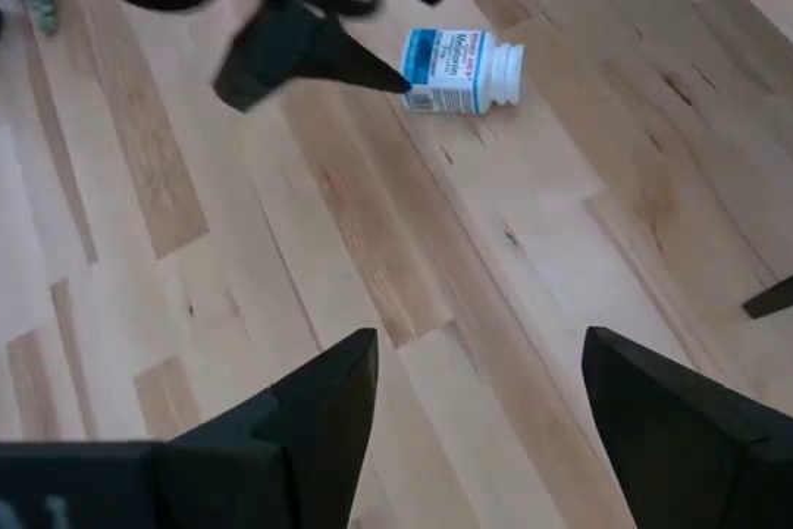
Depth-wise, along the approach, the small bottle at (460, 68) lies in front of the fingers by 25 centimeters.
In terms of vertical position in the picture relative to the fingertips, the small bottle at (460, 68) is further up.
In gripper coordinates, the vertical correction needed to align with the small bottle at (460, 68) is 7 centimeters up.
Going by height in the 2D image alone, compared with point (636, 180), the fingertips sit lower.
